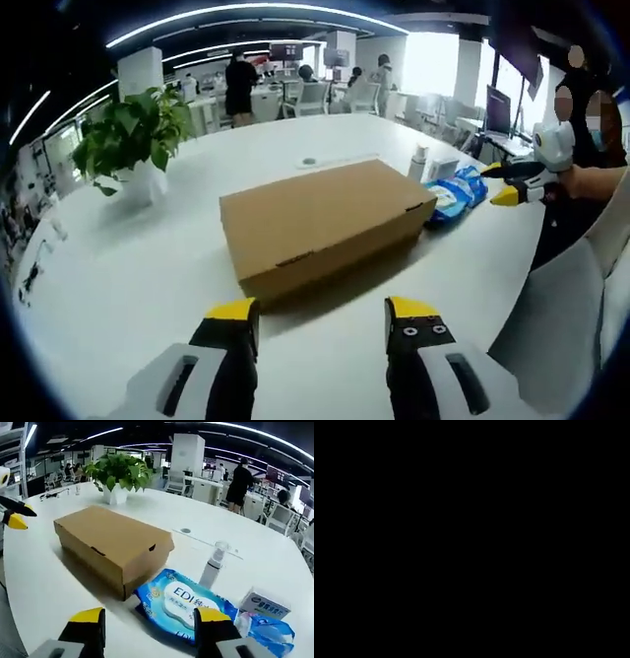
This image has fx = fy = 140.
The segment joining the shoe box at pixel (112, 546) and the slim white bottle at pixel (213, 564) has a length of 19 cm.
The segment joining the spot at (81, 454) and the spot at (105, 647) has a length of 750 cm.
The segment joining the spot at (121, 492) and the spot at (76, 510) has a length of 27 cm.
